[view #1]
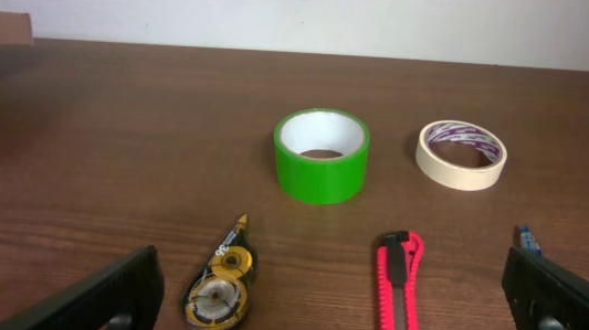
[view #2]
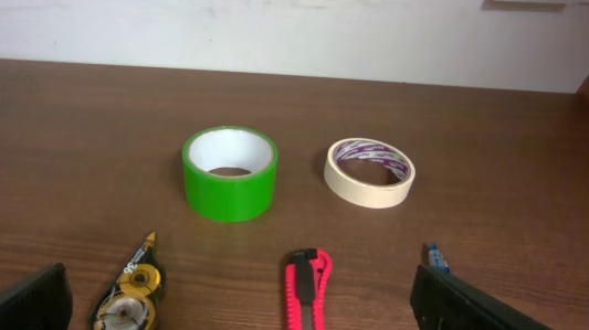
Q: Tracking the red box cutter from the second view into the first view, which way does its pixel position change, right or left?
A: right
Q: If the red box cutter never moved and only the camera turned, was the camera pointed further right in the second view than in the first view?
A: yes
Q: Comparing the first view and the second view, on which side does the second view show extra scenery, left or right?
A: right
